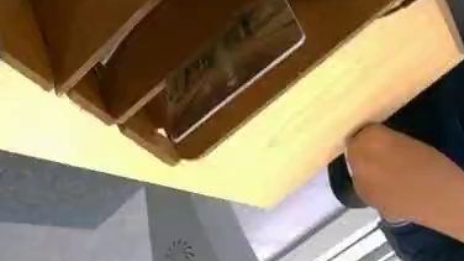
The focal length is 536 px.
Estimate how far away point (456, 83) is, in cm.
67.7
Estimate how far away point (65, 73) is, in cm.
19.9
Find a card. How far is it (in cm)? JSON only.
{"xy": [231, 63], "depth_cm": 18.4}
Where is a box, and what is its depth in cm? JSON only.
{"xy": [95, 27], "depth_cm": 19.6}
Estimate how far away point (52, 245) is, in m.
2.237
